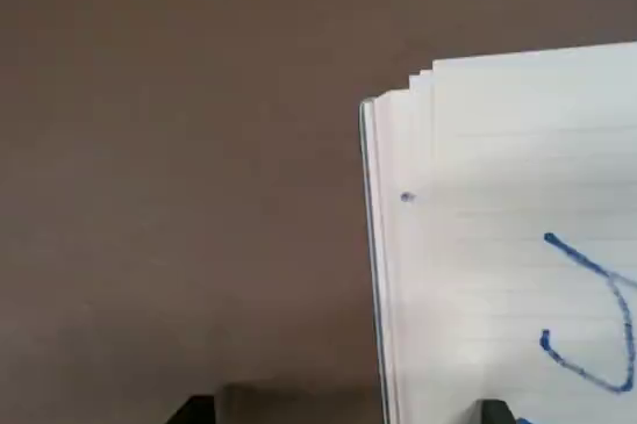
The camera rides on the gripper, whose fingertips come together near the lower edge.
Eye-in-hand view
How far left/right, up/down and in/out from the fingertips is the notebook at 556,191?
Right by 63 mm, up by 73 mm, back by 10 mm.
